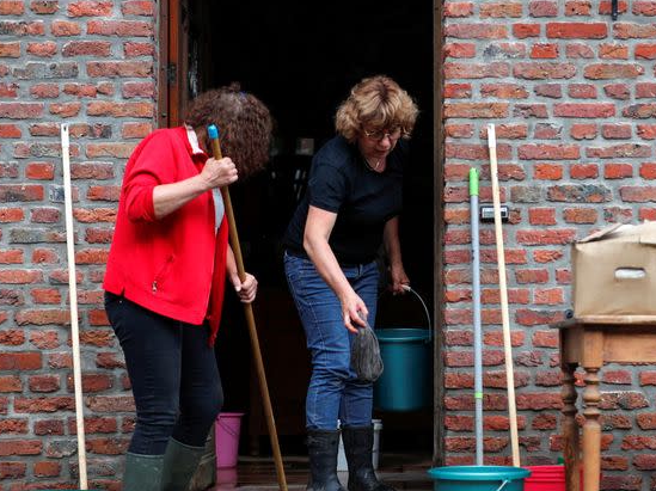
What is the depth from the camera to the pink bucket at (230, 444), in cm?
693.0
